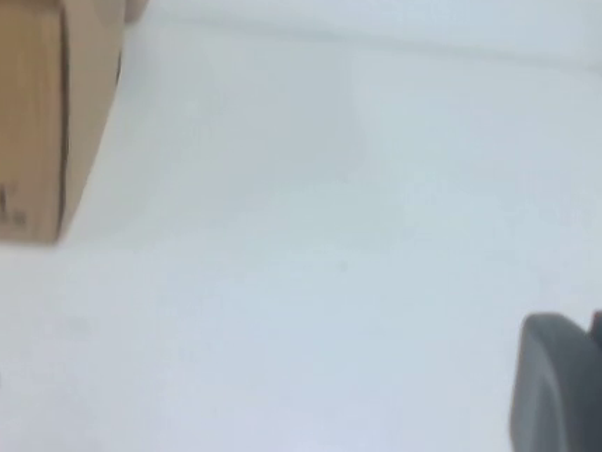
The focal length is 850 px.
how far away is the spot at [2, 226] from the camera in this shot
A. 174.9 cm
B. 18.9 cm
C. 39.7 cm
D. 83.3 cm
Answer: C.
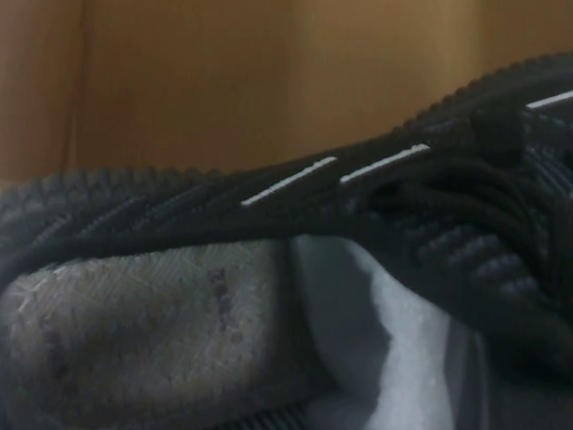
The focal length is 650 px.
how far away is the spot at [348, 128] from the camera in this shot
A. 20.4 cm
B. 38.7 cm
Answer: B.
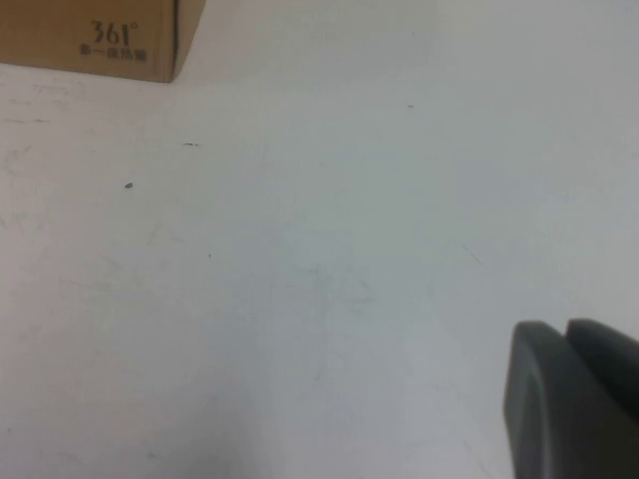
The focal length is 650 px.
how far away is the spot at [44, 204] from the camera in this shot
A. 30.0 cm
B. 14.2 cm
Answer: A.
